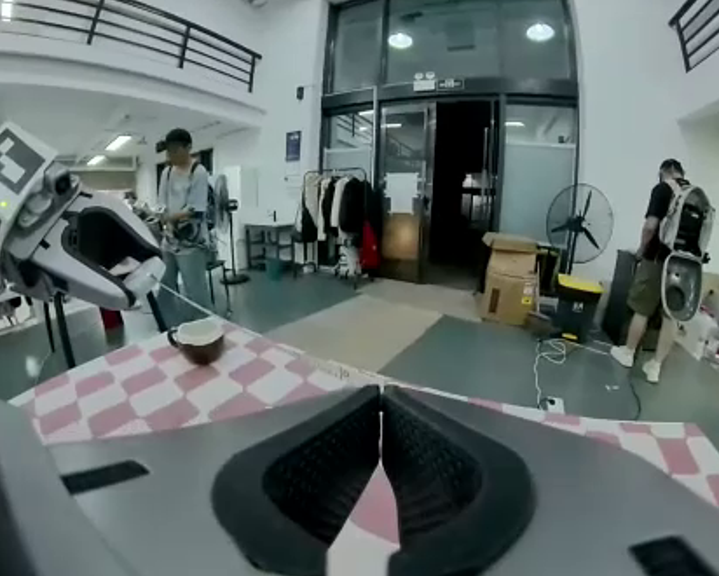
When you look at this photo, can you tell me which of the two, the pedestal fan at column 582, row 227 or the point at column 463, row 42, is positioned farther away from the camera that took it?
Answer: the point at column 463, row 42
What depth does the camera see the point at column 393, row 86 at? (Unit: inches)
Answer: 117.9 inches
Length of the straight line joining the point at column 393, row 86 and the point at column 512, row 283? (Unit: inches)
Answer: 117.9 inches
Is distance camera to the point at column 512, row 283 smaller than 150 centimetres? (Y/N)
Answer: N
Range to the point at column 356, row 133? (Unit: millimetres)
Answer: 3558 millimetres
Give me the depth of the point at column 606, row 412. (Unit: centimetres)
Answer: 116.0 centimetres
